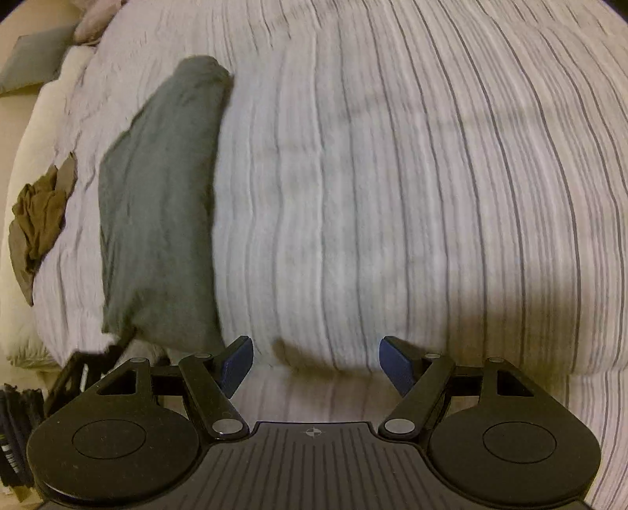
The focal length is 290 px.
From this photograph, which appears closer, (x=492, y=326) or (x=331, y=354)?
(x=492, y=326)

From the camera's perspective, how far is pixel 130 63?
0.411 meters

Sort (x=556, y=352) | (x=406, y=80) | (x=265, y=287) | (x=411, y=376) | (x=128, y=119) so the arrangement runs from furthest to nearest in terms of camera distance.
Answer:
(x=128, y=119)
(x=265, y=287)
(x=406, y=80)
(x=556, y=352)
(x=411, y=376)

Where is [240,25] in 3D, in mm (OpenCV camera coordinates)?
(-88, -278, 235)

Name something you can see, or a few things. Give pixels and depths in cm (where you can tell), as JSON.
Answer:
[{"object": "bare bedspread", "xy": [393, 196], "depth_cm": 16.2}, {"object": "grey cushion", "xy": [31, 63]}, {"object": "crumpled olive-brown garment", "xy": [39, 212]}]

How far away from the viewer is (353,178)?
0.174 m

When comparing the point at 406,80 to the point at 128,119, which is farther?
the point at 128,119

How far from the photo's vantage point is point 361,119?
0.171 meters

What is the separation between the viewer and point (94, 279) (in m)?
0.401

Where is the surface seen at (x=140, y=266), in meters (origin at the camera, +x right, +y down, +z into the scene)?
(-0.181, -0.004, 0.260)

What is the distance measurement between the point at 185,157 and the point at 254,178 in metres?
0.082

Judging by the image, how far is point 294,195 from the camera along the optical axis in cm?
19.4

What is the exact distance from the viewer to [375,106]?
166 mm

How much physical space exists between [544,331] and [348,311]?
116 millimetres

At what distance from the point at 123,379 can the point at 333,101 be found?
0.201m

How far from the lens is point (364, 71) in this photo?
168mm

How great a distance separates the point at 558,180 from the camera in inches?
4.41
